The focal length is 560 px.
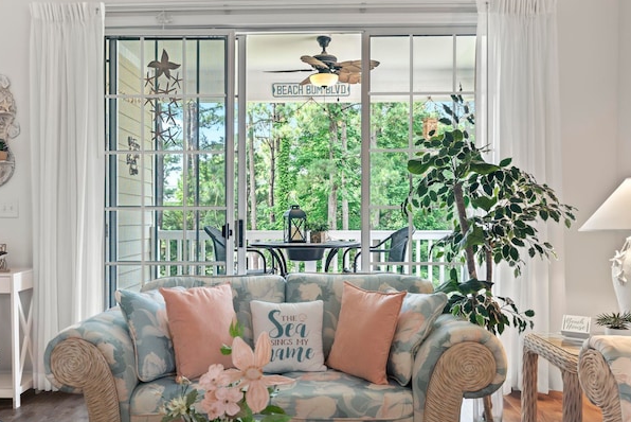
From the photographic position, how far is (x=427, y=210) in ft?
9.92

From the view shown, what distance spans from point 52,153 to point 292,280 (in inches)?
78.7

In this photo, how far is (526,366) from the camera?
3063mm

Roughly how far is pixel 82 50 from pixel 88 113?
440 millimetres

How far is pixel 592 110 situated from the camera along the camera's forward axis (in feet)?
12.8

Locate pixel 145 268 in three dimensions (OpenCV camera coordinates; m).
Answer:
(-1.22, 0.41, 4.02)

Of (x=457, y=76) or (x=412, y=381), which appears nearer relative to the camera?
(x=412, y=381)

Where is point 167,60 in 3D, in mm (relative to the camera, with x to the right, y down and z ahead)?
(-1054, -1069, 4013)

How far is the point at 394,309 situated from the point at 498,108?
1919 mm

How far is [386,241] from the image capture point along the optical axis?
4279mm

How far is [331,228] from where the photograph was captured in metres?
8.52

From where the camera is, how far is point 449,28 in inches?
157

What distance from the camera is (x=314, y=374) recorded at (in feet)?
8.50

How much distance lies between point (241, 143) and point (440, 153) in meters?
1.65

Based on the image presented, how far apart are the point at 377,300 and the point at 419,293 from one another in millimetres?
380

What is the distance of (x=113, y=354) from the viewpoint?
7.61 feet

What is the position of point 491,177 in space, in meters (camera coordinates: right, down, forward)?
(0.88, -0.17, 2.84)

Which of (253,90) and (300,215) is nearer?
(300,215)

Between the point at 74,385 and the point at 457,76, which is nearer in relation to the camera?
the point at 74,385

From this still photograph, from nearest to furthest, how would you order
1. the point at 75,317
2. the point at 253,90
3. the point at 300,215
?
the point at 75,317 < the point at 300,215 < the point at 253,90

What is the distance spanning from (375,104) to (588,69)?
149cm

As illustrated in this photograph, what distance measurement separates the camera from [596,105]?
3.90 metres

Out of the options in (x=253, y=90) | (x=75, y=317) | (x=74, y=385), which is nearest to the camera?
(x=74, y=385)
